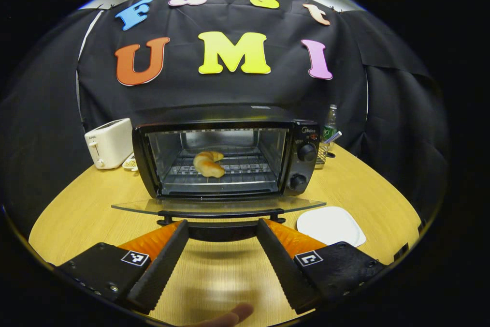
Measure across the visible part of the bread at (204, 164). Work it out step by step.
Actual size: about 5.5 cm
Edges: (193, 164), (220, 164)
Apparent size = 220 - 193 = 27 px
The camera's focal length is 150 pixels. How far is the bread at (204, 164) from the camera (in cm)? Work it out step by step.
Distance from the camera = focal length * actual size / apparent size = 150 * 5.5 / 27 = 30.6 cm
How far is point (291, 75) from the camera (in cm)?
57.2
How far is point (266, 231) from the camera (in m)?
0.115
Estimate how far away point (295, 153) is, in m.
0.231
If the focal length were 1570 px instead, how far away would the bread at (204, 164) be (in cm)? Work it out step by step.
Distance from the camera = focal length * actual size / apparent size = 1570 * 5.5 / 27 = 319.8 cm
